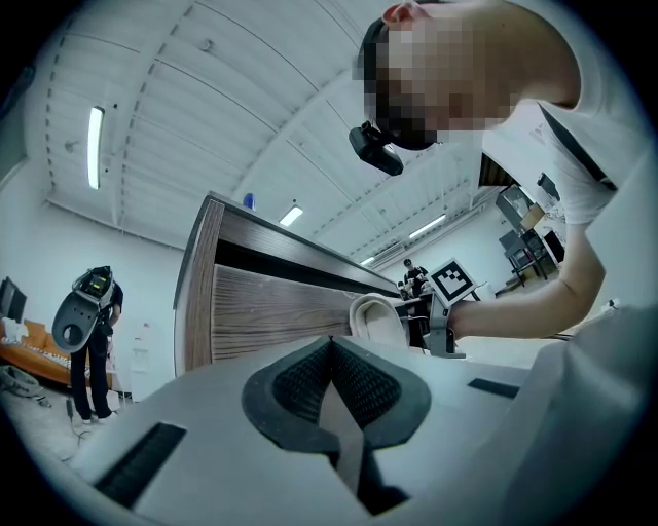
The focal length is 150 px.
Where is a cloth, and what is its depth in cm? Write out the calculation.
Location: (375, 318)
Edges: (348, 313), (400, 322)
Size in the image = sqrt((400 - 348)**2 + (322 - 313)**2) = 53 px
Actual size ~ 8.9 cm
Depth = focal length * actual size / size in the image = 150 * 8.9 / 53 = 25.2 cm
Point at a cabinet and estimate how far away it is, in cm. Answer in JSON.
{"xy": [267, 313], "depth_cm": 15.2}
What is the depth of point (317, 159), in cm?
217.4
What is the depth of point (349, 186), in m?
2.79
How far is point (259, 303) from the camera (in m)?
0.15
